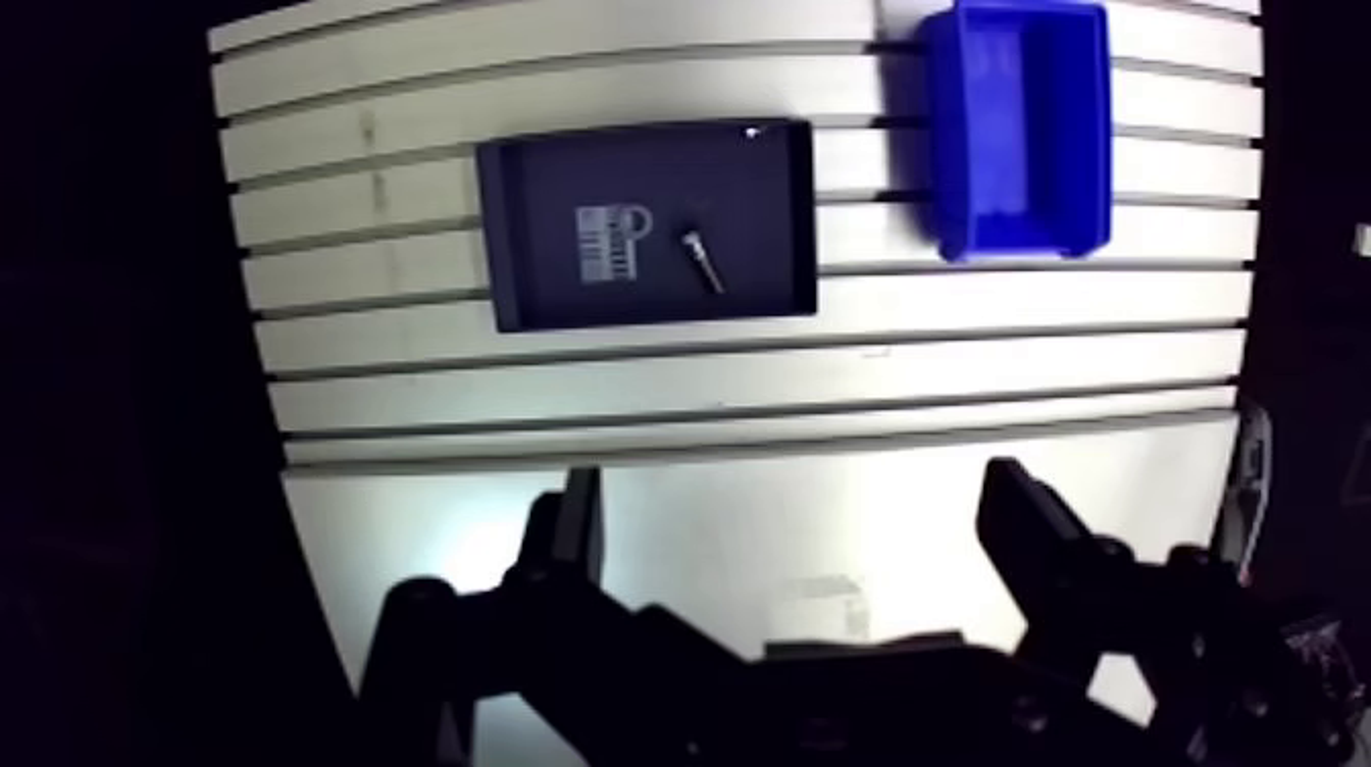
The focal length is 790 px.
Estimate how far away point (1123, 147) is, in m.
0.471
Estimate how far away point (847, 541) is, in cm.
57.9
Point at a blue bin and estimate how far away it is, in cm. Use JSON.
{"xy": [1021, 141], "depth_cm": 47.5}
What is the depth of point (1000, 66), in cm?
45.7
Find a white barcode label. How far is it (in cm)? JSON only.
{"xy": [611, 225], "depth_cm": 50.2}
